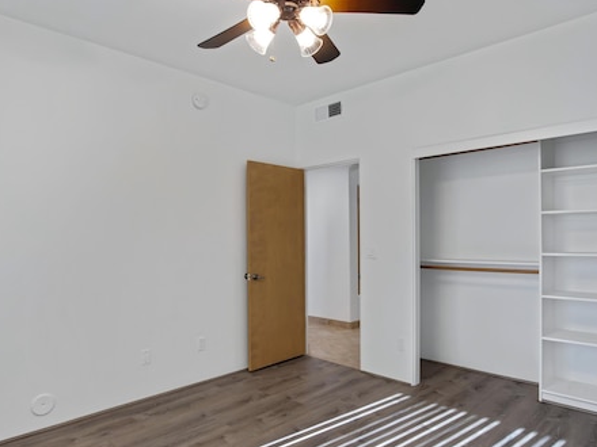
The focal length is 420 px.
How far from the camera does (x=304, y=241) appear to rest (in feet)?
15.3

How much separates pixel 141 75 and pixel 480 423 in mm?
3755

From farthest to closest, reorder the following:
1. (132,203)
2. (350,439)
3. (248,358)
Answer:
(248,358) → (132,203) → (350,439)

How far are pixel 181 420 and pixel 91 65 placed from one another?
9.00ft

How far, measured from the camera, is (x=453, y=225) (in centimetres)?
418

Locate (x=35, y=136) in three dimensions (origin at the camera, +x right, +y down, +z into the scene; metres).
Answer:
(-1.82, -0.60, 2.97)

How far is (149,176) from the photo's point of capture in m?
3.56

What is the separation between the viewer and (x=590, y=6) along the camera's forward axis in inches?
106

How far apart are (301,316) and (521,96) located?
2.97 metres

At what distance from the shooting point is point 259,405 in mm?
3305

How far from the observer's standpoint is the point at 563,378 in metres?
3.34

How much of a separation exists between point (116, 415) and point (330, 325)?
3.46m

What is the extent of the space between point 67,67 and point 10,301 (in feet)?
5.59

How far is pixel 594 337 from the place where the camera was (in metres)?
3.11

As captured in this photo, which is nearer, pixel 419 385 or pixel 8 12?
pixel 8 12

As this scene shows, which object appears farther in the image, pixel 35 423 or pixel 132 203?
pixel 132 203

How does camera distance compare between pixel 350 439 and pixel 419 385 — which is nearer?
pixel 350 439

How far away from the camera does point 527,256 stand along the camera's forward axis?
3.69 meters

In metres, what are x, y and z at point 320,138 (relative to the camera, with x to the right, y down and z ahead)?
(0.25, -0.90, 4.51)

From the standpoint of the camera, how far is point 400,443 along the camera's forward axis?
2.66 m

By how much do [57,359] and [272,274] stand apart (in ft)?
6.61

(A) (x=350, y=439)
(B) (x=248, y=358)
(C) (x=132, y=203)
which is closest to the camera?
(A) (x=350, y=439)

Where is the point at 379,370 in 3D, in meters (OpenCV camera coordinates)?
(0.77, 1.40, 3.92)
